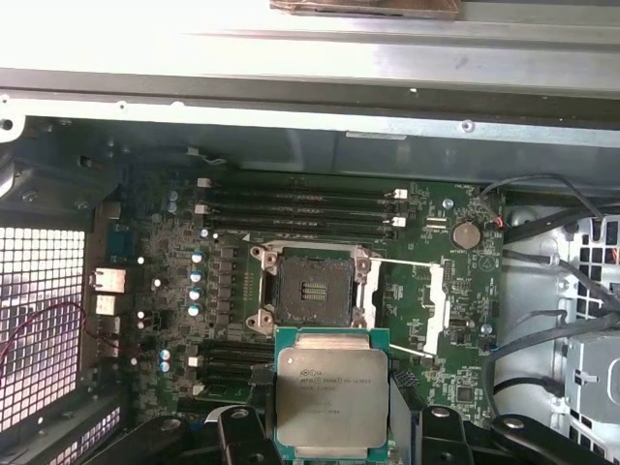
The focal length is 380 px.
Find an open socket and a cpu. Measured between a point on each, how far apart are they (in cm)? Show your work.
Open socket: pixel (303, 290), depth ≈ 30.0 cm
Cpu: pixel (332, 407), depth ≈ 14.3 cm
Difference across the image ≈ 2.6 cm
Depth difference = 30.0 - 14.3 = 15.7 cm
Distance = sqrt(difference across the image^2 + depth difference^2) = sqrt(2.6^2 + 15.7^2) = 15.9 cm
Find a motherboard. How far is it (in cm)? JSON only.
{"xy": [194, 282], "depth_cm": 30.5}
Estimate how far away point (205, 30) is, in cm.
33.2
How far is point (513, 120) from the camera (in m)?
0.150
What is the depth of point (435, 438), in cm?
9.3
